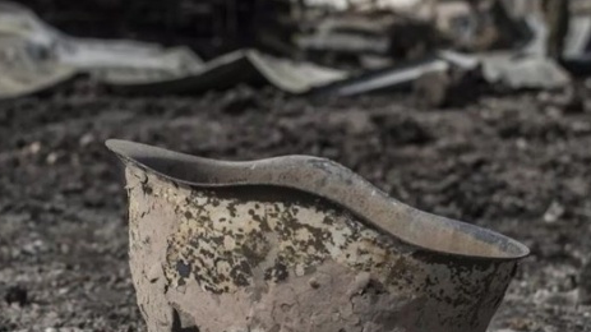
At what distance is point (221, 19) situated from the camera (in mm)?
16327

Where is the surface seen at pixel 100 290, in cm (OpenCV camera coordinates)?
(-76, 48, 484)

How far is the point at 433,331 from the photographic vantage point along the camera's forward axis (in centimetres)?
299

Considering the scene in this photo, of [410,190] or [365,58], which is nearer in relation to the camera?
[410,190]

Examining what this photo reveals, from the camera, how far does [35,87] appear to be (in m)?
11.2

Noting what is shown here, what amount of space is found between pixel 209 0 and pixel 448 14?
426 inches

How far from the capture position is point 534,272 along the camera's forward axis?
5.48 metres

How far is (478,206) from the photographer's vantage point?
6959 mm

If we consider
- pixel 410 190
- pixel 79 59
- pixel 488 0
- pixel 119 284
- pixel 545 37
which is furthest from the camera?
pixel 488 0

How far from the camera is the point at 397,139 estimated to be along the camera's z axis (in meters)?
8.92

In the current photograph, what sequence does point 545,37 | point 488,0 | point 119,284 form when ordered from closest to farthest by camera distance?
point 119,284, point 545,37, point 488,0

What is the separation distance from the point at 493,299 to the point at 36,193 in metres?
4.61

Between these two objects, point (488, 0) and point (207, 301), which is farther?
point (488, 0)

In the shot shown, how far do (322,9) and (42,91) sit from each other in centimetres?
889

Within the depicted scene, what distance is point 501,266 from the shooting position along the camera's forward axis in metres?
3.06

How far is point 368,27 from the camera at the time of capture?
16.2 m

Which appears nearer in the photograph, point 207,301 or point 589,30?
point 207,301

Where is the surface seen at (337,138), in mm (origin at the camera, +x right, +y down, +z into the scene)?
(303, -198, 8972)

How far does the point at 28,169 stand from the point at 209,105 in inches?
104

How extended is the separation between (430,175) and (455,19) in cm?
1746

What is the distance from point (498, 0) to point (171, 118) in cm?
922

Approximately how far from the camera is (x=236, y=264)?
2.98 meters

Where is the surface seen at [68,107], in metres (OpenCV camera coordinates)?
(-1.88, -0.48, 10.24)
